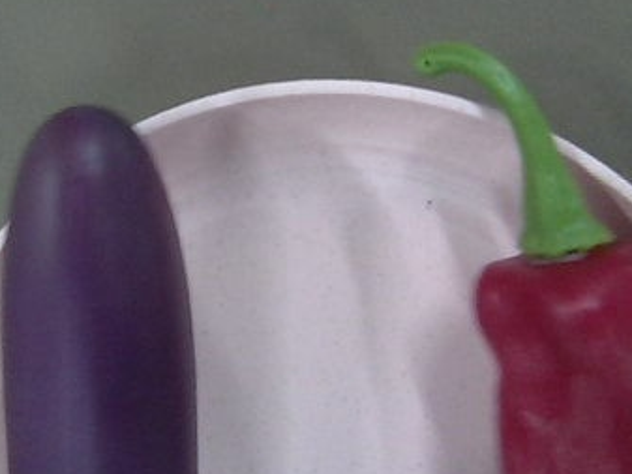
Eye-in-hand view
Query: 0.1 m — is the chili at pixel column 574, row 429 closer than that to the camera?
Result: no
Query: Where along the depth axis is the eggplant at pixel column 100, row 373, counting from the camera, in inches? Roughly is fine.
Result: 7 in
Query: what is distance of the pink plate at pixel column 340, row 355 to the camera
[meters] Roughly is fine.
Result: 0.22 m
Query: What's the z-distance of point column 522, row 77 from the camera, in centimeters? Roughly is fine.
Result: 22 cm
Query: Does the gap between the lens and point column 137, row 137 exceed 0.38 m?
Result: no
